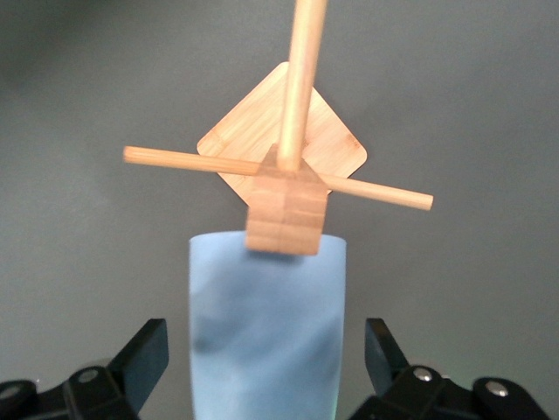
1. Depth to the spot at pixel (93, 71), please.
around 42.3cm
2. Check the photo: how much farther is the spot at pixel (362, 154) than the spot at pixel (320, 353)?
around 29.8cm
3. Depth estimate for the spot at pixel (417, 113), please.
around 44.0cm
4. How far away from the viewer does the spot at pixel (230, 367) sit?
around 14.2cm
